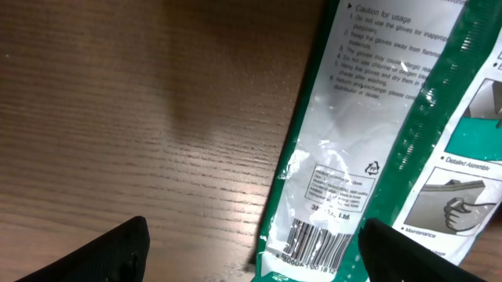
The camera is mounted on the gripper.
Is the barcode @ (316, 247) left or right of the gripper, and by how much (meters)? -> right 0.039
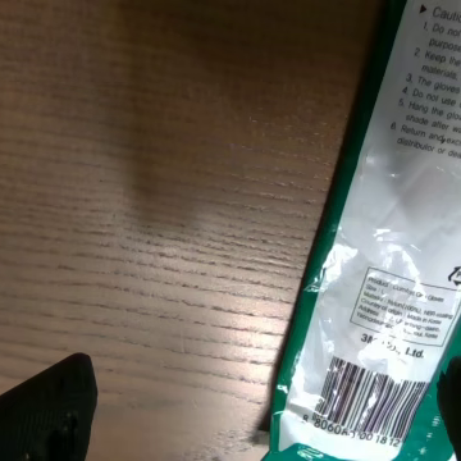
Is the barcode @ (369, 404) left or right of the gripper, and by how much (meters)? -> right 0.039
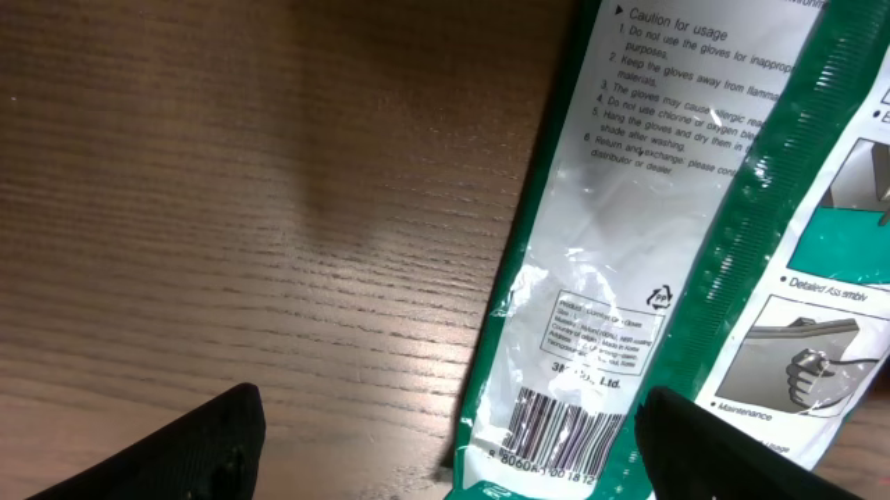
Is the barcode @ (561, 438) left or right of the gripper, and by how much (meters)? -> right 0.039
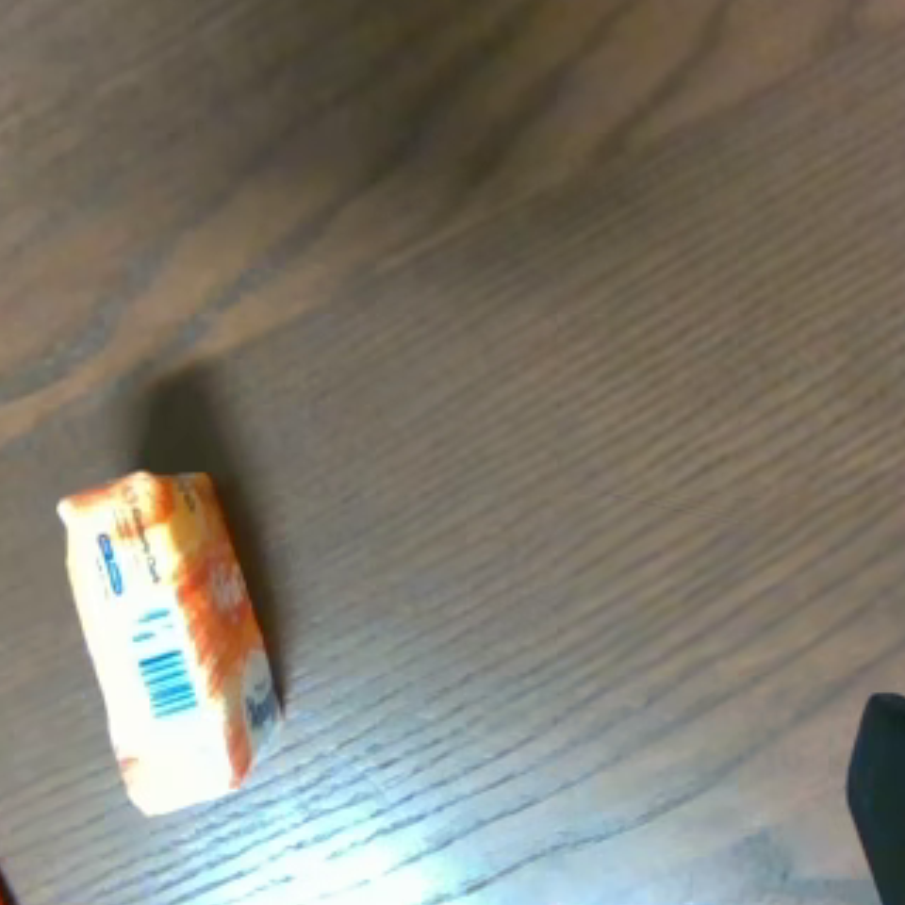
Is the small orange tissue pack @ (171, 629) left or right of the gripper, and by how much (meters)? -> left 0.044
